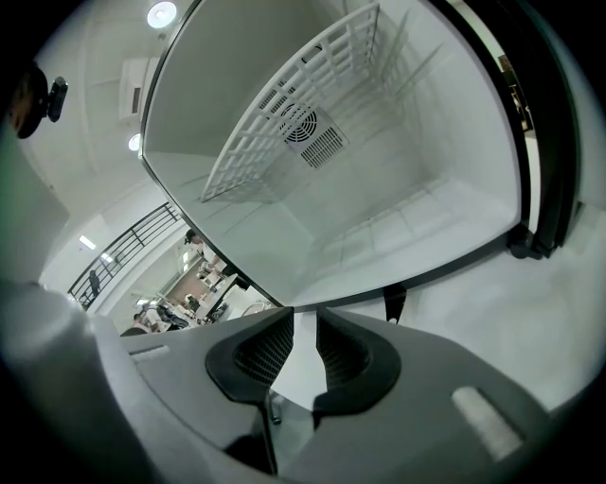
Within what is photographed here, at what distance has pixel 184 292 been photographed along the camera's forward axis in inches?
149.36

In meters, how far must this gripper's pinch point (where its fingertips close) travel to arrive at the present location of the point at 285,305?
0.176

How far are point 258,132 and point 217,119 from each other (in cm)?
17.1

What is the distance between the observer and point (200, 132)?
0.721 ft

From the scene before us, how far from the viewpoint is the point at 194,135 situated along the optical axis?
0.701 ft

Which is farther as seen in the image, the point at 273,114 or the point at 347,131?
the point at 347,131

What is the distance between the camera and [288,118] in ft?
0.625

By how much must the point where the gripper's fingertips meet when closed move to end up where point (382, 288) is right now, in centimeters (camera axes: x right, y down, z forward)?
(10.2, 0.8, 5.4)

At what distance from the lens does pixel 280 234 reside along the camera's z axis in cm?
33.2

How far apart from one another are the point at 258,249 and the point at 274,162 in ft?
0.686

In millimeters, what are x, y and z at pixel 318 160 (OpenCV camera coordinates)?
(29, -173, 287)

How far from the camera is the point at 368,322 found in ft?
0.249

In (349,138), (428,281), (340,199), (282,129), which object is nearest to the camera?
(428,281)

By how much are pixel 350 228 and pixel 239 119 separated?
1.220 ft

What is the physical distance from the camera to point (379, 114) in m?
0.199

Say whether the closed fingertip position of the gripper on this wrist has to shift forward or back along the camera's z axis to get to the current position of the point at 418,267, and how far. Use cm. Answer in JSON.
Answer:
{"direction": "forward", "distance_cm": 3.0}

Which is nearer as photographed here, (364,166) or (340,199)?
(364,166)

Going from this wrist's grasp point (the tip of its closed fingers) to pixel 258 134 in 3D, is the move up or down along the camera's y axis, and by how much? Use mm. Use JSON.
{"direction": "up", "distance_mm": 205}

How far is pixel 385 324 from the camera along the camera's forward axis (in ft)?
0.230

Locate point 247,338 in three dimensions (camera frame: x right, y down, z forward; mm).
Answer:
(-29, 50, 62)

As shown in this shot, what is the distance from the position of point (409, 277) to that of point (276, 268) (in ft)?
0.749

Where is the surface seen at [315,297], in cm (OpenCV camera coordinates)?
(1.7, 9.4, 22.5)

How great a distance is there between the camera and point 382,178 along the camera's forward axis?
26.4 cm

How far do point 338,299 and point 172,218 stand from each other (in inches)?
204.03

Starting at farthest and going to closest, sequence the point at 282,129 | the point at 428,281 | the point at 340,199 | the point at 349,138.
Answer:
the point at 340,199, the point at 349,138, the point at 282,129, the point at 428,281

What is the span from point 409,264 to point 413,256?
1.2 cm

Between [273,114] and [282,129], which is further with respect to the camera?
[282,129]
